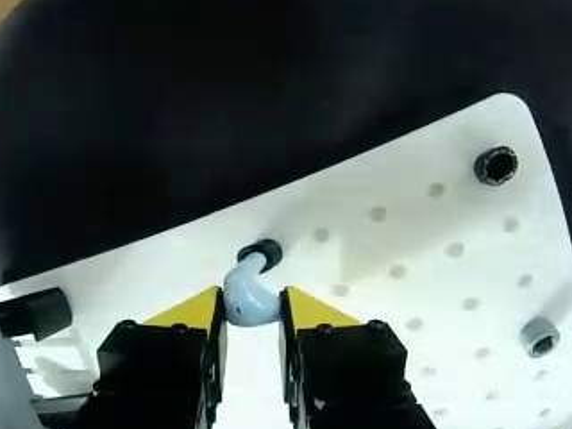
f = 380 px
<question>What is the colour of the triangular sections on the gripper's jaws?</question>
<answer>Yellow</answer>
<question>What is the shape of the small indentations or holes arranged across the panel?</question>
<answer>Round</answer>
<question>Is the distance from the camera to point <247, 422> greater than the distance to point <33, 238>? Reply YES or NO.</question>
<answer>NO</answer>
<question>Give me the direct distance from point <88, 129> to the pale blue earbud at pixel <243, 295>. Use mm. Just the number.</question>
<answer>124</answer>
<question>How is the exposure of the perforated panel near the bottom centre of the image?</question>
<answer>The panel is overexposed there, with little visible surface detail.</answer>
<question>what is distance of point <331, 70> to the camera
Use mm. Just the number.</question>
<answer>125</answer>
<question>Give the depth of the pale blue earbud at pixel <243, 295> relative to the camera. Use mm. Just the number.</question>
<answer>95</answer>
